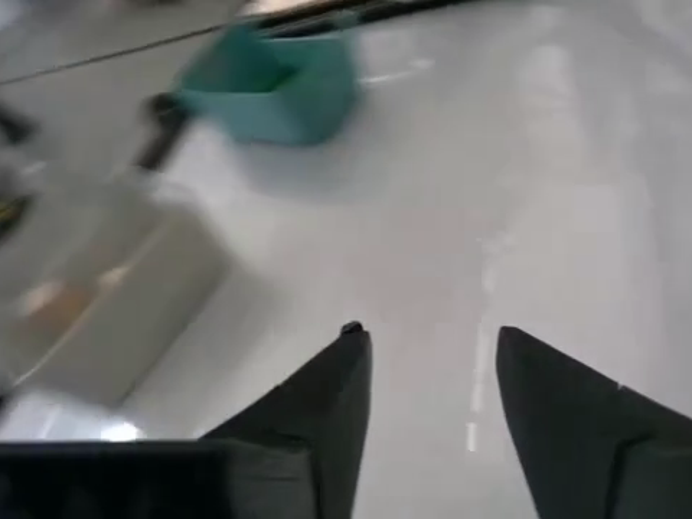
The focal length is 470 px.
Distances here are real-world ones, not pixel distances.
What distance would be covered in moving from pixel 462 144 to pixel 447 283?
0.500ft

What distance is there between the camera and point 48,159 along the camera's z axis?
10.003 feet

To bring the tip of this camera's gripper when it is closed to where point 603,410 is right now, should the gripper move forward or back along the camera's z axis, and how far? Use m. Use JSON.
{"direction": "back", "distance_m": 0.045}

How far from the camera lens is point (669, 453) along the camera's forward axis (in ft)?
0.158

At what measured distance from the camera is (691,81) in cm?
36.3

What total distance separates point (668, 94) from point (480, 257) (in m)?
0.217

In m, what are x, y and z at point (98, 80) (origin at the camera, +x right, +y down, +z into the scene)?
(-1.731, -1.266, 3.472)

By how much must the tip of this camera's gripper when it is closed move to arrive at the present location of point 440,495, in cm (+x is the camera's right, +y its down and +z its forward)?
(3.4, 11.8, 16.0)

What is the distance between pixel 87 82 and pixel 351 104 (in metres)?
3.697

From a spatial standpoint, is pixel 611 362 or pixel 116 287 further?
pixel 116 287

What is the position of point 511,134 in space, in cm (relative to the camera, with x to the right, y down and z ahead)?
(15.0, -11.3, 41.1)

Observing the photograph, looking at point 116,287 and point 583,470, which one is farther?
point 116,287

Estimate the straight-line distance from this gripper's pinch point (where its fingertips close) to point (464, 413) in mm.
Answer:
204

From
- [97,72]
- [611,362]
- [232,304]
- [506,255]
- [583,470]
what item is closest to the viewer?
[583,470]

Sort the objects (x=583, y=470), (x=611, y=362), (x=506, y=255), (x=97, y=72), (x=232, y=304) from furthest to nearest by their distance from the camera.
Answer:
1. (x=97, y=72)
2. (x=232, y=304)
3. (x=506, y=255)
4. (x=611, y=362)
5. (x=583, y=470)

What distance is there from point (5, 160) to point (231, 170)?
3464 millimetres

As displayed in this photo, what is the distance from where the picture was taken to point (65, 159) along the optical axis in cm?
295.6

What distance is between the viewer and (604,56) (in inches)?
16.52

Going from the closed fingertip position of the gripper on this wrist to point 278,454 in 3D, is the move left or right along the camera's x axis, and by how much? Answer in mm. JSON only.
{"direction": "left", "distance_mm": 28}

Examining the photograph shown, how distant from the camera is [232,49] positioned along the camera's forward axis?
615 millimetres

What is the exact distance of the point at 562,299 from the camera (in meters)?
0.304

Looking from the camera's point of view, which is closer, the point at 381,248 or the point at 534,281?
the point at 534,281

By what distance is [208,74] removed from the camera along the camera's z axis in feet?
1.968

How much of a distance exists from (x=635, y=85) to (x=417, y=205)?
8.61 inches

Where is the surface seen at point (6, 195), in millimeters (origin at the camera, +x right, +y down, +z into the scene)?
(-1948, -370, 2887)

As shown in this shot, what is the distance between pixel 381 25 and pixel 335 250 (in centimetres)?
37.2

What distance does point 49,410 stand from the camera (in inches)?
17.56
